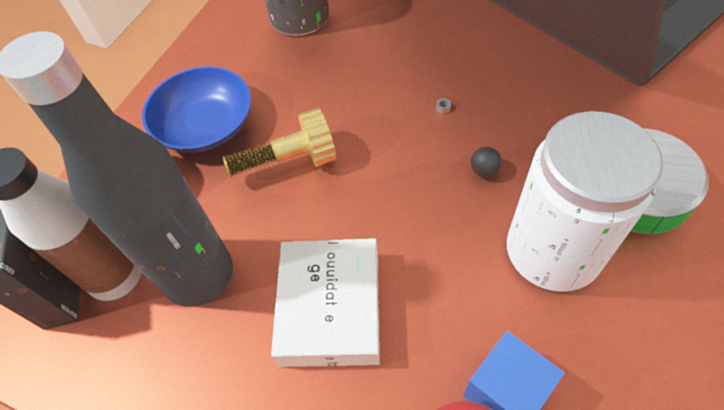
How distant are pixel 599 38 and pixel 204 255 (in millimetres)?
390

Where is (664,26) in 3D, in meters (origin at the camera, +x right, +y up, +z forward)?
(0.299, 0.176, 0.535)

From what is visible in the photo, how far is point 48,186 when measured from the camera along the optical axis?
0.338 m

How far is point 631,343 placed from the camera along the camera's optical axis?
38.6 cm

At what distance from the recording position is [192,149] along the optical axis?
1.556 feet

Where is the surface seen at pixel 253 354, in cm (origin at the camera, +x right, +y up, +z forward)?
(-8.0, -11.1, 40.0)

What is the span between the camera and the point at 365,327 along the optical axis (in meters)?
0.376

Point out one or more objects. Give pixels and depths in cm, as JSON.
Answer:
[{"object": "bolt", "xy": [289, 146], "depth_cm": 46.2}, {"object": "jar", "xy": [582, 198], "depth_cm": 30.9}]

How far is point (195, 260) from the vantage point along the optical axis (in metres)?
0.377

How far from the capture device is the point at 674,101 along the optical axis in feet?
1.641

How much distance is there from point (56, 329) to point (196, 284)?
124 mm

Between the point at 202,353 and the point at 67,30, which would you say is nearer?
the point at 202,353

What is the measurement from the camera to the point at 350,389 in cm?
38.2

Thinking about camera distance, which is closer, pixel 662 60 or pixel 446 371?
pixel 446 371

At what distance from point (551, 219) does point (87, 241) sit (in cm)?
30.8

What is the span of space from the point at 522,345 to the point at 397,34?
35.7 centimetres

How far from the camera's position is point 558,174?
0.314 meters

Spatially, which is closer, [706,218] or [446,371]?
[446,371]
